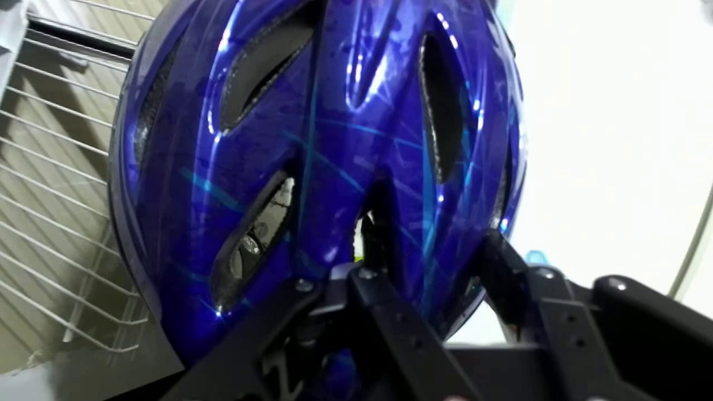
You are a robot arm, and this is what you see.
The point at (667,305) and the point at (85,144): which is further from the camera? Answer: the point at (85,144)
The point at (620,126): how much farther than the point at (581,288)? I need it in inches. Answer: 15.4 inches
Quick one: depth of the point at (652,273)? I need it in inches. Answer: 19.9 inches
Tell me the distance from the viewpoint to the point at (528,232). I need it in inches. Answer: 21.2 inches
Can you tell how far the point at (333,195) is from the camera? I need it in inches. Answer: 5.1 inches
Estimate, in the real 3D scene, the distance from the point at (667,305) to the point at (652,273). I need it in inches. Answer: 19.2 inches
